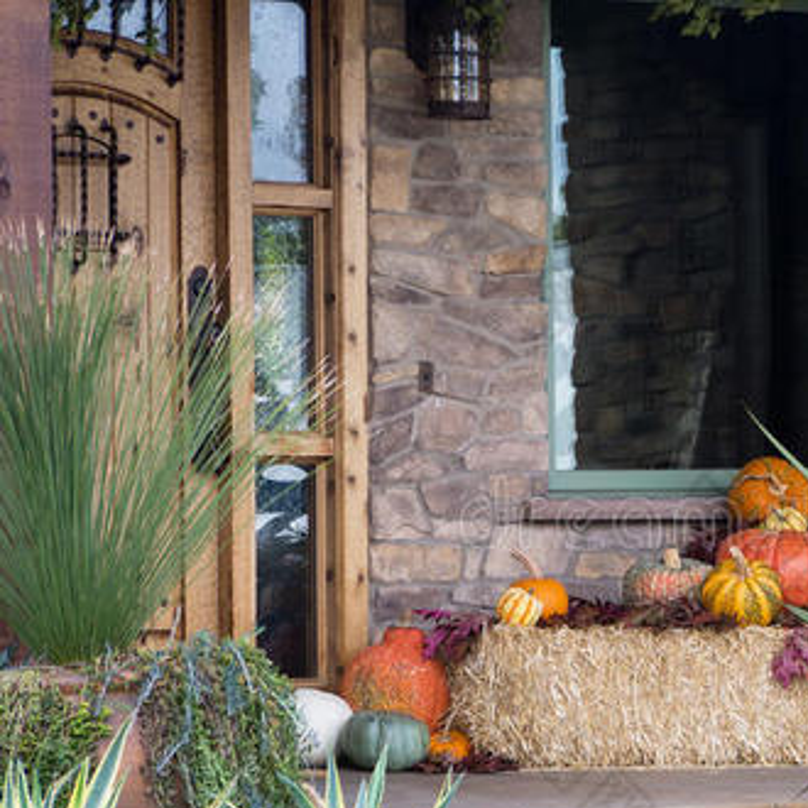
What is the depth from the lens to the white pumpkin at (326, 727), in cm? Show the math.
Edges: (318, 689), (318, 767)
True size across the view: about 22.4 cm
Size in the image = 767 - 689 = 78 px
Focal length: about 3370 px
Depth = focal length * true size / size in the image = 3370 * 22.4 / 78 = 967.8 cm
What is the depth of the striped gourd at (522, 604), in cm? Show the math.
Edges: (496, 606), (543, 606)
True size across the view: about 13.9 cm
Size in the image = 543 - 496 = 47 px
Depth = focal length * true size / size in the image = 3370 * 13.9 / 47 = 996.7 cm
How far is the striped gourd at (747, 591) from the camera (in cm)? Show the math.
Edges: (708, 573), (780, 615)
True size across the view: about 24.2 cm
Size in the image = sqrt((780 - 708)^2 + (615 - 573)^2) = 83 px
Depth = focal length * true size / size in the image = 3370 * 24.2 / 83 = 982.6 cm
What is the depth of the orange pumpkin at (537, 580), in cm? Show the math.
Edges: (512, 552), (567, 614)
True size across the view: about 24.7 cm
Size in the image = sqrt((567 - 512)^2 + (614 - 552)^2) = 83 px
Depth = focal length * true size / size in the image = 3370 * 24.7 / 83 = 1002.9 cm
